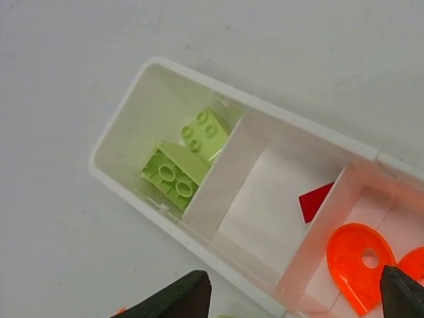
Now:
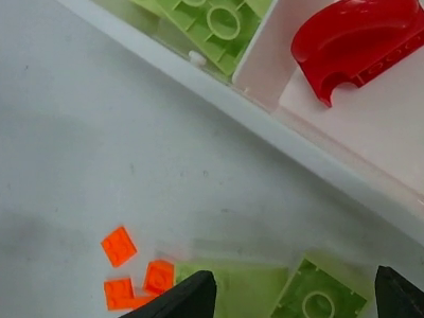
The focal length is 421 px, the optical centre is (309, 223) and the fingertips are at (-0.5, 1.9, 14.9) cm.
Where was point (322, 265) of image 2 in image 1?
out of view
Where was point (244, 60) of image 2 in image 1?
[188, 207]
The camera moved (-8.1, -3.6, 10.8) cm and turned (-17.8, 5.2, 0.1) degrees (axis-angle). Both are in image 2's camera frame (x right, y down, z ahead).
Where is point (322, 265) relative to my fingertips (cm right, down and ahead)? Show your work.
Match in image 1: out of view, so can't triangulate
Depth ≈ 16.1 cm
Right of the camera = (x - centre x) × depth / focal length = (322 - 309) × 16.1 / 421 = 0.5 cm
Down from the camera = (y - centre y) × depth / focal length = (265 - 223) × 16.1 / 421 = 1.6 cm
Offset = (right, down, depth) - fingertips = (0.5, 1.6, 16.1) - (-0.5, 1.9, 14.9) = (1.0, -0.3, 1.2) cm
Between the fingers? maybe
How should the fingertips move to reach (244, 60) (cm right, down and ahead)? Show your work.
Match in image 1: (188, 207)
Lens distortion: small
With the camera's turn undone = (188, 207) rotated by (17.8, -5.2, -0.1) degrees = (136, 67)
Shift in x = 136 - 244 = -108 px
Pixels from centre = 136 - 309 = -173 px
Depth = (focal length × move right - pixels from centre × move ahead) / shift = (421 × (-8.1) - (-173) × 10.8) / (-108) = (-3410.1 - (-1868.4)) / (-108) = -1541.7 / (-108) = 14.3 cm
Right of the camera = (x - centre x) × depth / focal length = (244 - 309) × 14.3 / 421 = -2.2 cm
Down from the camera = (y - centre y) × depth / focal length = (60 - 223) × 14.3 / 421 = -5.5 cm
Offset = (right, down, depth) - fingertips = (-2.2, -5.5, 14.3) - (-0.5, 1.9, 14.9) = (-1.7, -7.4, -0.6) cm
Between the fingers? no
